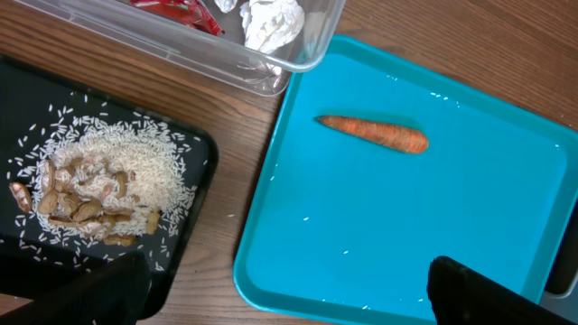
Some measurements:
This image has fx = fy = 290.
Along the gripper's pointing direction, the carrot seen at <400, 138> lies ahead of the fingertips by 220 mm.
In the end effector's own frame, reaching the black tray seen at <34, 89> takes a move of 224 mm left, 18 mm up and 187 mm forward.
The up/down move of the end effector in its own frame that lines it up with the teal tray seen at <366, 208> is 124 mm down.
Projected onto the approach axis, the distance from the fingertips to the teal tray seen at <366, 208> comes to 210 mm.
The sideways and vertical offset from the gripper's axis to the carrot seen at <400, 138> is 118 mm right and 41 mm down.
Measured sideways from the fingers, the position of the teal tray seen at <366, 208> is 89 mm right.
